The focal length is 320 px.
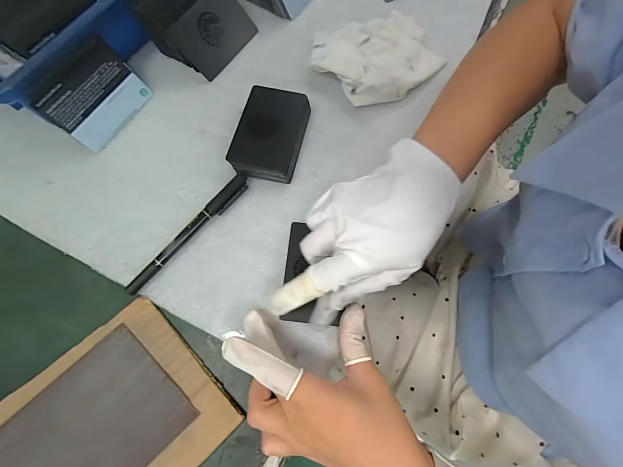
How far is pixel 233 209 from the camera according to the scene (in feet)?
0.95

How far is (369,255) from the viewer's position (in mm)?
212

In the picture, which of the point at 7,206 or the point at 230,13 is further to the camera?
the point at 230,13

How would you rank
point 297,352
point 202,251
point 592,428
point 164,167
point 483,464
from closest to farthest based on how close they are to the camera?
point 592,428 → point 297,352 → point 202,251 → point 164,167 → point 483,464

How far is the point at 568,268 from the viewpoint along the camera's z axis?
0.640 ft

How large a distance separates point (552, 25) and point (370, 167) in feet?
0.56

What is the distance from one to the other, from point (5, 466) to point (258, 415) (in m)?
0.18

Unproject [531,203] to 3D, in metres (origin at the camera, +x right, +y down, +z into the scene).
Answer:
(0.156, -0.021, 0.227)

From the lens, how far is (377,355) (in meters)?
0.39

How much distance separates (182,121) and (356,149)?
0.18 m

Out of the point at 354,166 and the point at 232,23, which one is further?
the point at 232,23

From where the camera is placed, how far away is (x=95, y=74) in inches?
11.79

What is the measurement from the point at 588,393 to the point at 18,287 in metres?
0.41

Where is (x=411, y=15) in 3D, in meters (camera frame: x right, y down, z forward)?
(0.109, -0.238, 0.348)

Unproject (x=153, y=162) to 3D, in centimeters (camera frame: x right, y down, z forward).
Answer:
(-15.3, -6.9, 30.9)

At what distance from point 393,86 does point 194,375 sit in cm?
30.9

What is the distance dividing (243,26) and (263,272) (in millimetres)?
269

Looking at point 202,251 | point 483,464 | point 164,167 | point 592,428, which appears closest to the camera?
point 592,428

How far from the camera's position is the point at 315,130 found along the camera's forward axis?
1.039ft

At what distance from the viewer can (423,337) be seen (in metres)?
0.38

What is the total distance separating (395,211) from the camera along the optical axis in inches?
8.55

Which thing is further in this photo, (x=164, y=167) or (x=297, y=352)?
(x=164, y=167)

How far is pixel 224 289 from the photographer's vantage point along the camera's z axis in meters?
0.27
